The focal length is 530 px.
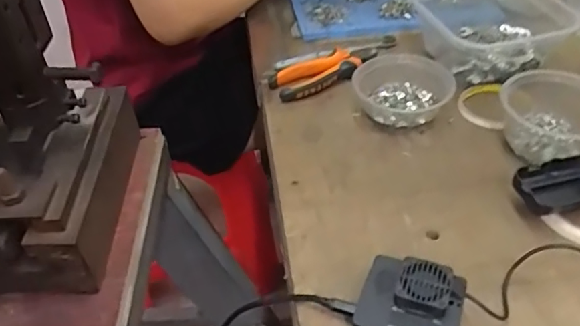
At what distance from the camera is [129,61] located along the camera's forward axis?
0.864 m

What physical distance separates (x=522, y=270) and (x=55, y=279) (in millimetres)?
425

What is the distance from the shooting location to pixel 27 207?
1.509 ft

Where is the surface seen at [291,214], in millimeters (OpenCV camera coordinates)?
(2, 52, 532)

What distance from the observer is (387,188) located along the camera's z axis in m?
0.553

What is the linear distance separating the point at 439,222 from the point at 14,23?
0.411 metres

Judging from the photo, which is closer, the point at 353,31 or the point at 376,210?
the point at 376,210

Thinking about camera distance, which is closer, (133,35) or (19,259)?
(19,259)

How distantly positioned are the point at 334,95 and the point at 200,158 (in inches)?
15.11

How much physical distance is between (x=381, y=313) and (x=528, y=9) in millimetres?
540

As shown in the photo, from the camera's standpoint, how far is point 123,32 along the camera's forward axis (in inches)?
35.10

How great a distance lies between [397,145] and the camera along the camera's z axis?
60.1cm

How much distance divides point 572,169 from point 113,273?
1.545 ft

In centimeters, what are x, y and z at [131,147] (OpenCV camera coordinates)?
(-16.6, -1.7, 55.8)

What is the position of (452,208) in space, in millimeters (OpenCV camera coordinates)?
(159, 45, 522)

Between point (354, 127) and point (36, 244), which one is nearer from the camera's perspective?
point (36, 244)

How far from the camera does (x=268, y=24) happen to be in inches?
31.70

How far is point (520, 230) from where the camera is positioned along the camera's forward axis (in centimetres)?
49.5

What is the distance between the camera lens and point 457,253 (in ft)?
1.593

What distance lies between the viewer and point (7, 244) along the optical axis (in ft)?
1.552

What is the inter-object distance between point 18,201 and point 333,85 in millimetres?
385

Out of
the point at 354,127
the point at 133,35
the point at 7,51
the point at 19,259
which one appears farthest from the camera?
the point at 133,35

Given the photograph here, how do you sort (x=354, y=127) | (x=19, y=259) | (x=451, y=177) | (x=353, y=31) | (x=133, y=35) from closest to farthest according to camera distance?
1. (x=19, y=259)
2. (x=451, y=177)
3. (x=354, y=127)
4. (x=353, y=31)
5. (x=133, y=35)
